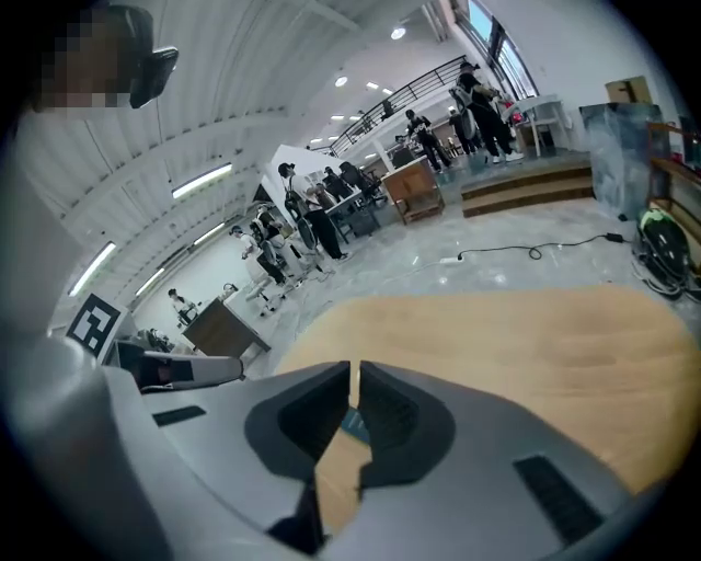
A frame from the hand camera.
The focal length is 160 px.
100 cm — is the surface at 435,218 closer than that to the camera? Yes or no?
no
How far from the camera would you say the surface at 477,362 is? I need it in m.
Looks like 0.216 m.
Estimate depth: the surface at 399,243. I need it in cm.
That's 191.5 cm.
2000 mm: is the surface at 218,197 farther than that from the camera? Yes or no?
yes
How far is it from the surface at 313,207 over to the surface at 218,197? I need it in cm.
The distance is about 328.2 cm.
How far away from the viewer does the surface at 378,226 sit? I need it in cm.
Somewhere near 291.6 cm.
